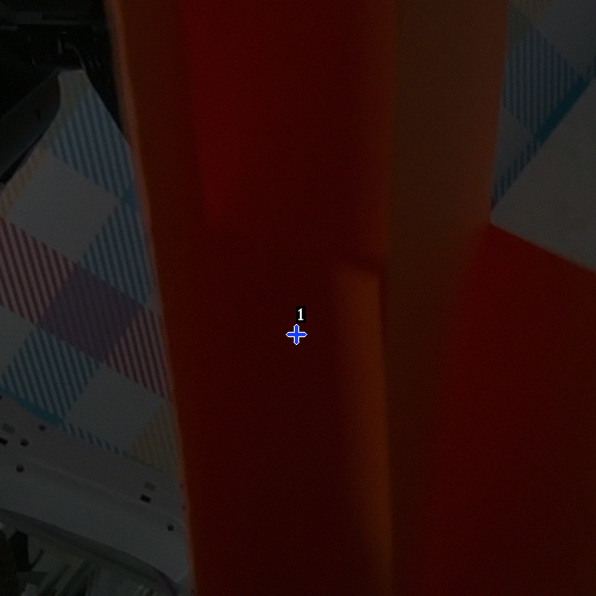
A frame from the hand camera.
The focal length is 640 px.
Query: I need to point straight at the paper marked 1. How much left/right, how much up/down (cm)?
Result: left by 0, up by 5
